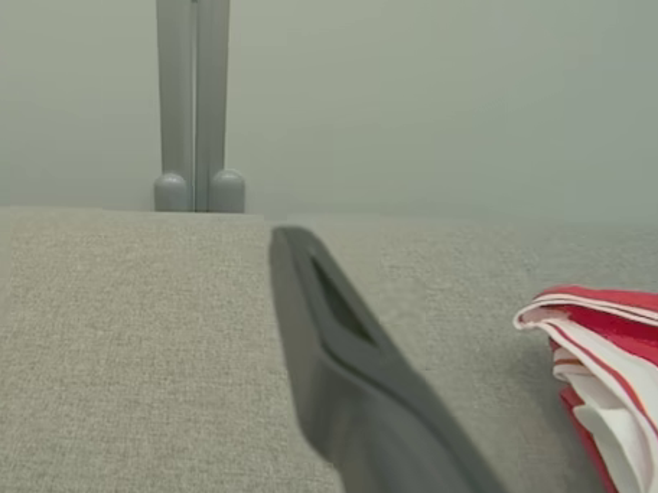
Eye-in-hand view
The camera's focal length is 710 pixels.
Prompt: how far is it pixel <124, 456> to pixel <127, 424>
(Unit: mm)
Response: 17 mm

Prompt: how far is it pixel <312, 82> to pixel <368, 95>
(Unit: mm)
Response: 53 mm

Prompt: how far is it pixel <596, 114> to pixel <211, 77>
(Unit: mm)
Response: 344 mm

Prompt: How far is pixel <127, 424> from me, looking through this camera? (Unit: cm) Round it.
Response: 31 cm

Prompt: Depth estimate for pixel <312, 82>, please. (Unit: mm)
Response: 666 mm

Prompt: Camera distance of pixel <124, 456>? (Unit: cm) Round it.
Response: 30 cm

